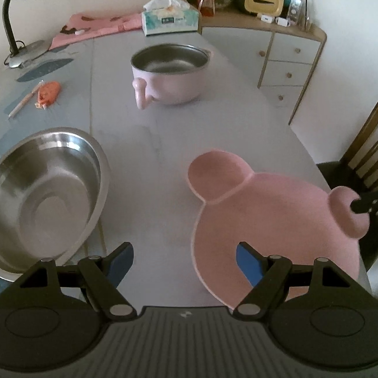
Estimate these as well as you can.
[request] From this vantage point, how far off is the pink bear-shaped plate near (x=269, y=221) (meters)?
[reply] 0.229 meters
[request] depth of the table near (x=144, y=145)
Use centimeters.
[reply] 29.6 centimeters
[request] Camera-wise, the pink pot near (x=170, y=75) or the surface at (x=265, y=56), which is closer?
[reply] the pink pot near (x=170, y=75)
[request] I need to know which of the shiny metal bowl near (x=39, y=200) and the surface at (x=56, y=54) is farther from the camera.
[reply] the surface at (x=56, y=54)
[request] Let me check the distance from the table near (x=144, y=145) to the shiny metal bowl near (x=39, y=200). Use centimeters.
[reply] 16.5 centimeters
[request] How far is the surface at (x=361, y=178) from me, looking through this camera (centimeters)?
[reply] 70.1 centimeters
